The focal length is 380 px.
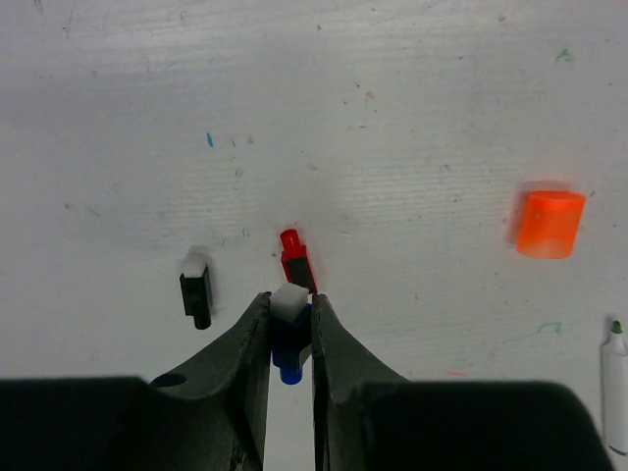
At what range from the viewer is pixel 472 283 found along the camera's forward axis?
8.15 inches

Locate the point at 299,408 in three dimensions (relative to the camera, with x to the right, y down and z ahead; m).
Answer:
(-0.013, 0.107, 0.240)

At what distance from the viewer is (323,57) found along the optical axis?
0.160 meters

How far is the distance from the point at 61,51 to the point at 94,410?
178 mm

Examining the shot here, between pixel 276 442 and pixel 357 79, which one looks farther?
pixel 276 442

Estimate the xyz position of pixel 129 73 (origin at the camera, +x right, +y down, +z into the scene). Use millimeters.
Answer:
(-81, -70, 160)

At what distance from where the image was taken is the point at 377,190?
0.184 m

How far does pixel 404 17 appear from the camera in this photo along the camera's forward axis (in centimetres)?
15.5

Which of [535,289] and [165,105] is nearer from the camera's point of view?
[165,105]

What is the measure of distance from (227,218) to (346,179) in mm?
61

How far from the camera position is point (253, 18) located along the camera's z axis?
153 mm

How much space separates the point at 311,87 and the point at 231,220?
0.073 meters

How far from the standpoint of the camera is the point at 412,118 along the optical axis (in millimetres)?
171

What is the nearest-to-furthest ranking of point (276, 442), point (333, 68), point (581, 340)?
point (333, 68), point (581, 340), point (276, 442)

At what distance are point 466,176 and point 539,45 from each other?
0.061m

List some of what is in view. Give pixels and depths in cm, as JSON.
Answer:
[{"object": "black cap", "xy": [196, 291], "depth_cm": 19.1}, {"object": "red cap", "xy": [294, 260], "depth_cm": 18.6}, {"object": "blue cap", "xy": [287, 345], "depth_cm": 13.0}, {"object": "orange cap", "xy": [549, 224], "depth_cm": 18.1}]

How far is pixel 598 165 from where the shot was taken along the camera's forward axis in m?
0.183

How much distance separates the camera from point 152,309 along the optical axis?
207 mm
